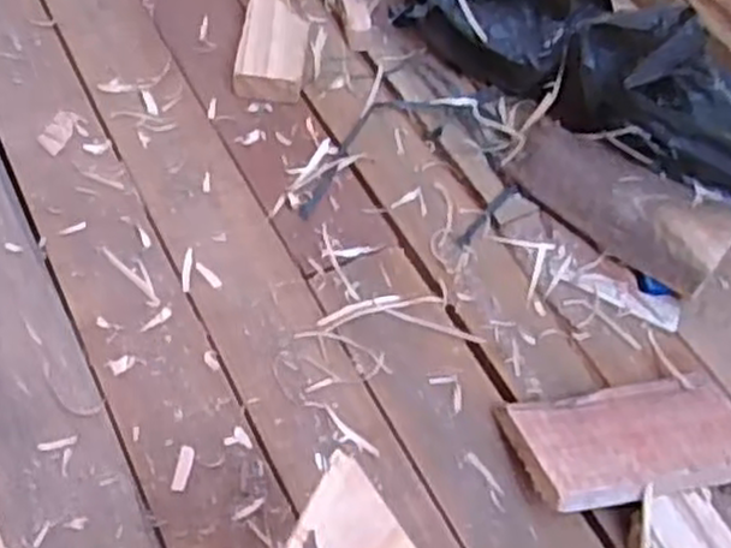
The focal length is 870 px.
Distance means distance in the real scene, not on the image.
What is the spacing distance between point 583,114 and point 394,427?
0.307 metres

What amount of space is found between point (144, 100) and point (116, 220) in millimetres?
128

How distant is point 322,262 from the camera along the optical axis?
0.695m

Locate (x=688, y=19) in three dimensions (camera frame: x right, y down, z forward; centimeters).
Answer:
(24.0, -19.5, 70.2)

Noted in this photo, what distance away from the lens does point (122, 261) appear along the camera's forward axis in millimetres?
665

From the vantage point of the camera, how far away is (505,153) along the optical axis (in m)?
0.764

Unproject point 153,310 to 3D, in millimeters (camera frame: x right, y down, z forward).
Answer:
(-161, 28, 648)

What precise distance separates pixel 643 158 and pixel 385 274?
239 mm

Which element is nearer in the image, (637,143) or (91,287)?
(91,287)

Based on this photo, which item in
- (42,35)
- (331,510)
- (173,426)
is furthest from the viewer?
(42,35)

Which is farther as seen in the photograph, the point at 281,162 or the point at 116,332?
the point at 281,162

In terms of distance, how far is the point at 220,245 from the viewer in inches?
27.10

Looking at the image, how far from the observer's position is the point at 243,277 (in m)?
0.676

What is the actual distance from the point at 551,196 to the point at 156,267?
321 mm

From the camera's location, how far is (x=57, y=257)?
2.157 ft

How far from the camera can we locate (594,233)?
72.6 centimetres

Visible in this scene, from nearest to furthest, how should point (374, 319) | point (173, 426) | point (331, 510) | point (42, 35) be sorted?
point (331, 510) < point (173, 426) < point (374, 319) < point (42, 35)

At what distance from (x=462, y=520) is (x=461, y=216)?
0.242 metres

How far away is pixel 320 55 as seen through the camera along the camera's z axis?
80.2cm

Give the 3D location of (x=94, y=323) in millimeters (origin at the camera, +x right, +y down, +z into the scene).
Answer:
(-202, 38, 634)

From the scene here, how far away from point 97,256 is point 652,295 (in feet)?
1.399

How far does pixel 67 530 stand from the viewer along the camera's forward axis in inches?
21.83

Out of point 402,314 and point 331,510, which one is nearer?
point 331,510
